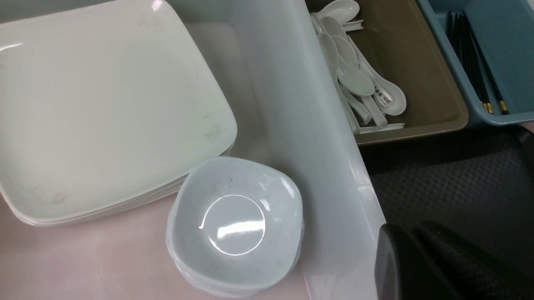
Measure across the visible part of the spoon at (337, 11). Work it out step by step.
Physical span ~ 6.8 cm
Endpoints: (318, 11), (358, 11)
Span in the image = 358 - 318 = 40 px
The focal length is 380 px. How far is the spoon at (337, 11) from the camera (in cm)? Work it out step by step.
Distance from the camera = focal length * physical span / span in the image = 380 * 6.8 / 40 = 64.6 cm
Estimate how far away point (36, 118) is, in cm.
40.3
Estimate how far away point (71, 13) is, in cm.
44.8
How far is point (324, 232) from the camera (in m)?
0.403
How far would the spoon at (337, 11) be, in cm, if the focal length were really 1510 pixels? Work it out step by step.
Distance from the camera = focal length * physical span / span in the image = 1510 * 6.8 / 40 = 256.7 cm
